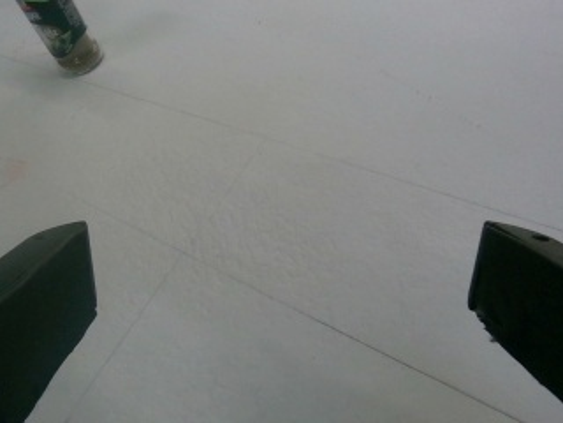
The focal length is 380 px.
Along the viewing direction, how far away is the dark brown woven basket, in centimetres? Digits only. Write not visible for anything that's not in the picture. not visible
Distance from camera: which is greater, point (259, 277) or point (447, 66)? point (447, 66)
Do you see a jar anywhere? yes
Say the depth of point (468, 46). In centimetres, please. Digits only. 28.0
